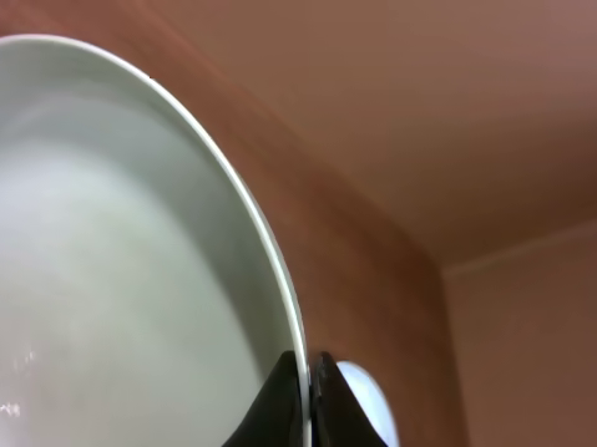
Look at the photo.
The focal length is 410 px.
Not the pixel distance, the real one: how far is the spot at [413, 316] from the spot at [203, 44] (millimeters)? 557
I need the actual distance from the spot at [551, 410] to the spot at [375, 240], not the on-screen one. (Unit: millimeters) 395
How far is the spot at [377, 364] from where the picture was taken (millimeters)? 575
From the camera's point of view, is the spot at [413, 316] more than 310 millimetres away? yes
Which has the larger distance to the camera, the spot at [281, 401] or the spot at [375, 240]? spot at [375, 240]
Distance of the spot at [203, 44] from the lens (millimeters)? 544
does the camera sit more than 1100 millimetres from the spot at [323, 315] no
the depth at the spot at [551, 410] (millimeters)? 648
